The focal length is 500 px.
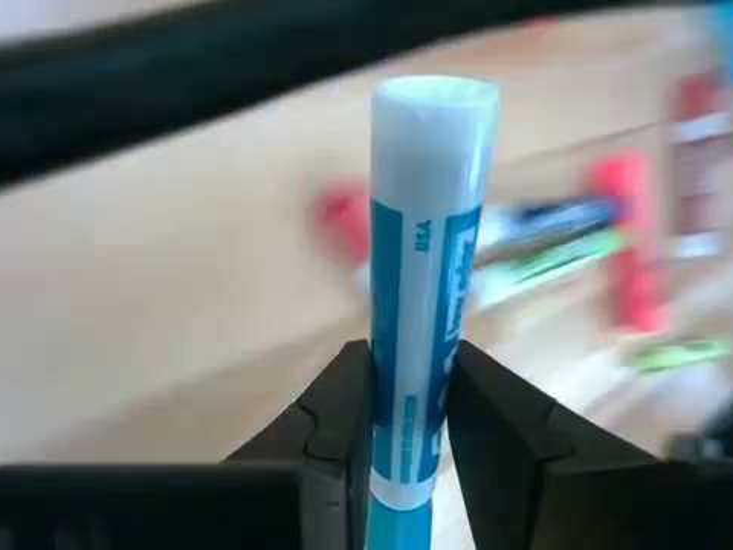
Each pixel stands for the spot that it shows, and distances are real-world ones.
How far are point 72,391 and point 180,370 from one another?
32 millimetres

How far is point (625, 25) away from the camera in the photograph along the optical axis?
274 mm

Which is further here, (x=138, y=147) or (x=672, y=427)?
(x=672, y=427)

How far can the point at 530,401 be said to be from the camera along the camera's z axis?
0.247 feet

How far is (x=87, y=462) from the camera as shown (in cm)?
15.2

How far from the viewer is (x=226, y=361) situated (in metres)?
0.173

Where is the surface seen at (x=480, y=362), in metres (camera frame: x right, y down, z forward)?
(0.021, 0.016, 0.092)

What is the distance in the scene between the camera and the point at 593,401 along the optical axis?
321 millimetres

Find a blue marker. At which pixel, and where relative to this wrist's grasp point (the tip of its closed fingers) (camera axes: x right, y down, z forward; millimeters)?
(428,229), offset (-1, -27, -33)

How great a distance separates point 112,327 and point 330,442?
0.114 metres

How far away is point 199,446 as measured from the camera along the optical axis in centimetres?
17.2

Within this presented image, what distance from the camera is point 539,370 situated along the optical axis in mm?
281

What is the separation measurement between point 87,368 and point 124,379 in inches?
0.44

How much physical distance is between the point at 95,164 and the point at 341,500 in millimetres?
130

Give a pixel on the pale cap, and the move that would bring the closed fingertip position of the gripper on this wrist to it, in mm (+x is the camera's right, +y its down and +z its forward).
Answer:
(435, 110), offset (-1, -42, -42)

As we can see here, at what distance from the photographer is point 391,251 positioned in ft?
0.263

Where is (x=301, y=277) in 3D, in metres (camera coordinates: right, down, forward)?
(-0.024, 0.001, 0.185)

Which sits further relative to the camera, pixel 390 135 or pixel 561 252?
pixel 561 252

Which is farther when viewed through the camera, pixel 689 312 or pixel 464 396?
pixel 689 312
